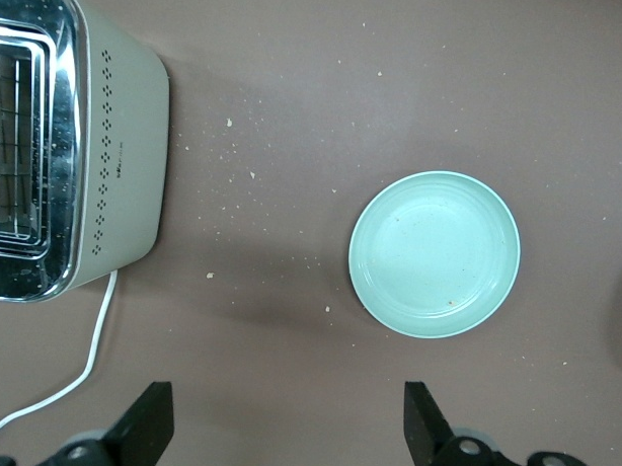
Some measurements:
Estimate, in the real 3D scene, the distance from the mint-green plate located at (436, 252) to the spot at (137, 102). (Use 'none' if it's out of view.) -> 14.2 in
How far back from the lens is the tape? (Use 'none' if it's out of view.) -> none
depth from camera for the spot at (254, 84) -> 17.8 in
